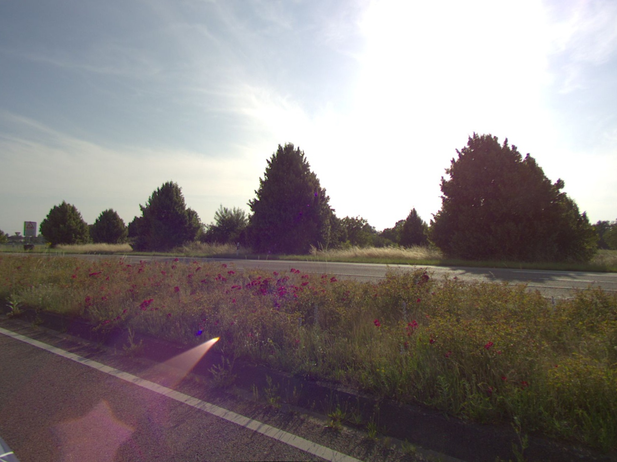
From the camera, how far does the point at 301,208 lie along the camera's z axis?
101ft

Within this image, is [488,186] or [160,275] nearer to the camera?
[160,275]

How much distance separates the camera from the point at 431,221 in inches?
1024

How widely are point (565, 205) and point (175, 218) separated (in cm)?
3357

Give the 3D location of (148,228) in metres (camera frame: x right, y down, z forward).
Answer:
(-16.91, -0.30, 39.38)

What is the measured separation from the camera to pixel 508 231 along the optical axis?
2247 cm

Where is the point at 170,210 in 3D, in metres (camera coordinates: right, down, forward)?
(-14.72, -2.17, 39.98)

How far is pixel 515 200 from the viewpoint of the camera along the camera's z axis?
22.8 metres

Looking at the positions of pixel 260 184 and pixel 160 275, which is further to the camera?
pixel 260 184

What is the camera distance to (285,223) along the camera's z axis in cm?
3059

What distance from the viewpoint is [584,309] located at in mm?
4559

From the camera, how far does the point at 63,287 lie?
8151 mm

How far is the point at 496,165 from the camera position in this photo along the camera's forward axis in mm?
23780

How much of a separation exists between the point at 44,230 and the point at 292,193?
48301mm

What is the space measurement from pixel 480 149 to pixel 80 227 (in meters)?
60.0

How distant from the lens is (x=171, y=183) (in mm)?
41762

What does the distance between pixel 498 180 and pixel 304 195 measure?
13.8 meters

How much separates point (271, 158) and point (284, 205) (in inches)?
186

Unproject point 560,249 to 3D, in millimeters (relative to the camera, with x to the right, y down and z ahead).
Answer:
(14504, 1063, 23464)

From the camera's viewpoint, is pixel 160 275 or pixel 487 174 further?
pixel 487 174

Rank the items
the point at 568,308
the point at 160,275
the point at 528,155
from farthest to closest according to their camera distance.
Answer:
1. the point at 528,155
2. the point at 160,275
3. the point at 568,308

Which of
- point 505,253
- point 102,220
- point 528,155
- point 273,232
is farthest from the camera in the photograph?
point 102,220

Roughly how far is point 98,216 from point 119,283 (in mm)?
77322
